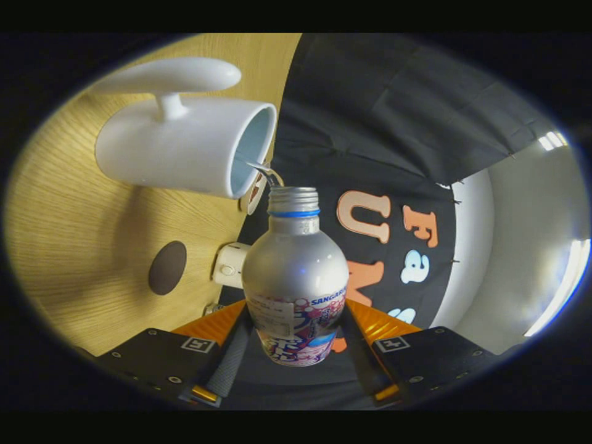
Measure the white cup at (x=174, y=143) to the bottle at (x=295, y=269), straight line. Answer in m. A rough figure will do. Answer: Approx. 0.09 metres.
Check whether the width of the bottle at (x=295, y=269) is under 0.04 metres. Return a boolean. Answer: False
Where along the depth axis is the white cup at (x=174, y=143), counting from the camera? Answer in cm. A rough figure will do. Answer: Approx. 8 centimetres.
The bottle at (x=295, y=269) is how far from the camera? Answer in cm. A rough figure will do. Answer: Approx. 10 centimetres.
